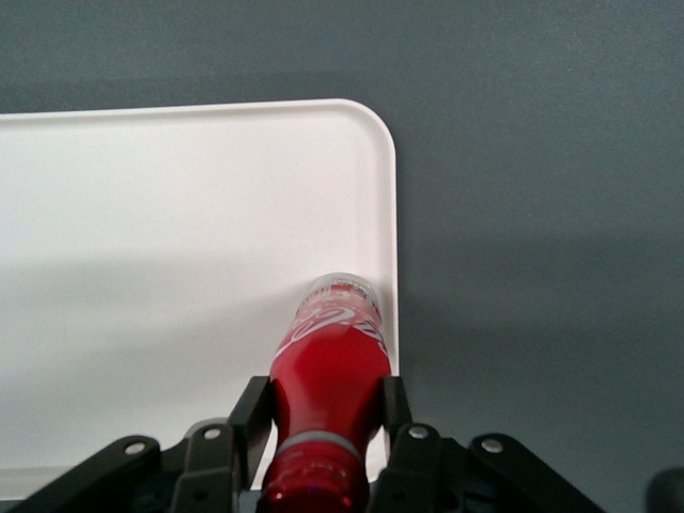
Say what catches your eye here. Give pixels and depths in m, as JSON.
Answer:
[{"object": "tray", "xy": [161, 266], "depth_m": 0.274}]

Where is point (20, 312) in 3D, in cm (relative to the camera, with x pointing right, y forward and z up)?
(-22.4, 27.9, -3.8)

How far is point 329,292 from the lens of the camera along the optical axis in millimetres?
238

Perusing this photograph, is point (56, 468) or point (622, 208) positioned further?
point (56, 468)

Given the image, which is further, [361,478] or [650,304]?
[650,304]

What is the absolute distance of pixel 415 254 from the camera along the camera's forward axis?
278 mm

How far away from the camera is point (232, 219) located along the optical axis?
269 millimetres

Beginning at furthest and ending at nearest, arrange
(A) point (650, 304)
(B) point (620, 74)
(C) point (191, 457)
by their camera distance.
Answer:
(A) point (650, 304), (B) point (620, 74), (C) point (191, 457)

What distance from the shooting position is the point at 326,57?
251mm

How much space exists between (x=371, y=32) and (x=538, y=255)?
181 millimetres

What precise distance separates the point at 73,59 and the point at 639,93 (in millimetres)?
352

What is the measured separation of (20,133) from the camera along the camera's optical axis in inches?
10.01

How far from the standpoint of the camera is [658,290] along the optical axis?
0.938 feet

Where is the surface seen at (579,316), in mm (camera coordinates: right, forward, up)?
(165, 289, -42)

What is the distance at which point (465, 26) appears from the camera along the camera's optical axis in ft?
0.81

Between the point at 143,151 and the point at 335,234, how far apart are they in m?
0.13

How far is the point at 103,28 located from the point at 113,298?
0.17 metres

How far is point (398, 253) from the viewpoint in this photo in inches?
10.94
